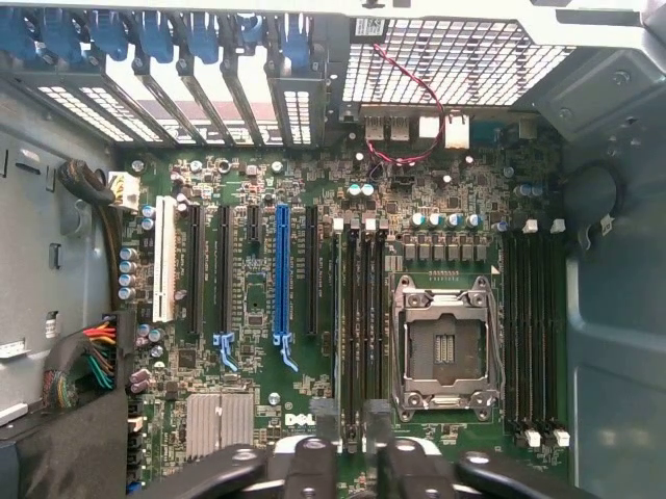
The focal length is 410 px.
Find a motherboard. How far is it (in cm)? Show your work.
Location: (334, 280)
Edges: (138, 319), (563, 304)
Apparent size = √((563 - 138)² + (319 - 304)²) = 425 px
Real size ≈ 31.0 cm
Distance = focal length × real size / apparent size = 410 × 31.0 / 425 = 29.9 cm
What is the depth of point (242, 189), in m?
0.299
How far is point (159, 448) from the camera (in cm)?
28.6
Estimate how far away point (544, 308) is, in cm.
30.1
